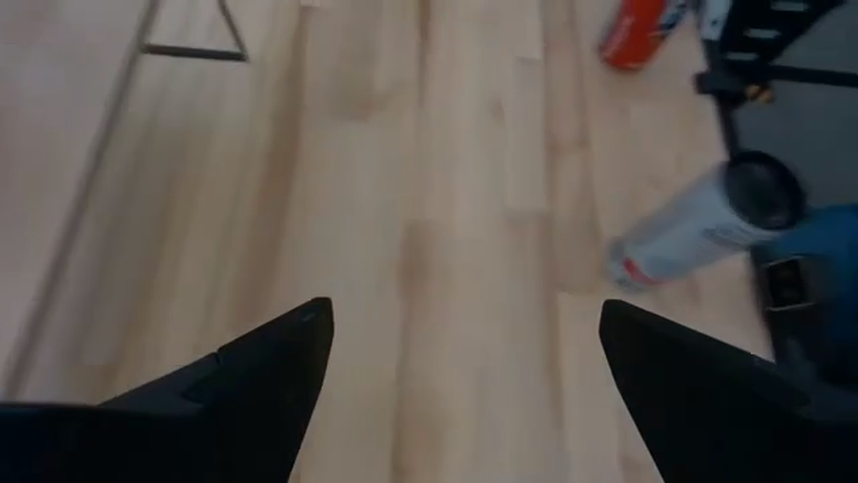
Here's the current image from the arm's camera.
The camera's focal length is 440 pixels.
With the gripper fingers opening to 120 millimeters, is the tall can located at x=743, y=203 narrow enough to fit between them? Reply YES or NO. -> YES
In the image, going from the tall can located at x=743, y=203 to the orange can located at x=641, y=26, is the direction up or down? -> up
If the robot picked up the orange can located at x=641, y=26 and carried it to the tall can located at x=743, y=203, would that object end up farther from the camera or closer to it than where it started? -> closer
